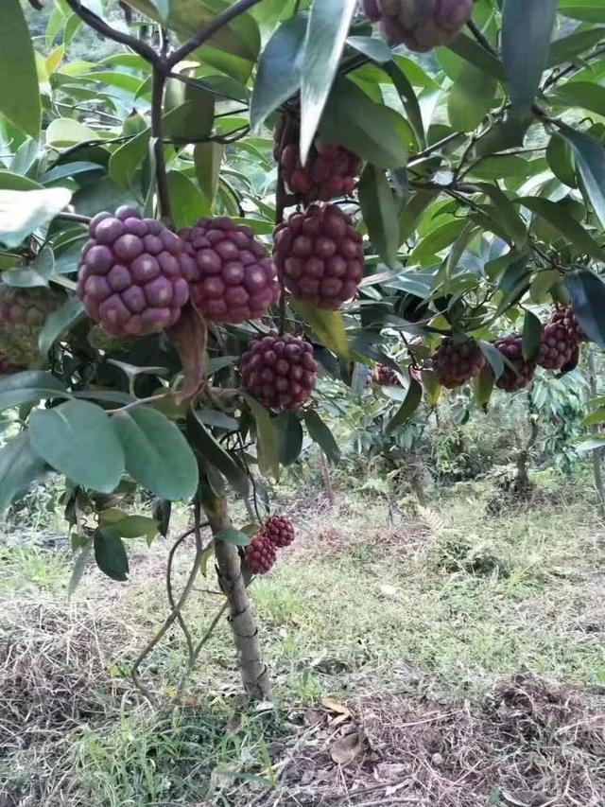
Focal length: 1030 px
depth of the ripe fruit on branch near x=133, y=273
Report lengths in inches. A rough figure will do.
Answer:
33
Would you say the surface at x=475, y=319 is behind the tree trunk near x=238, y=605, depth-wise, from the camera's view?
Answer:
Nope.
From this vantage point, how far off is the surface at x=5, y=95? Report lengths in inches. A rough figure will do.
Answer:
34
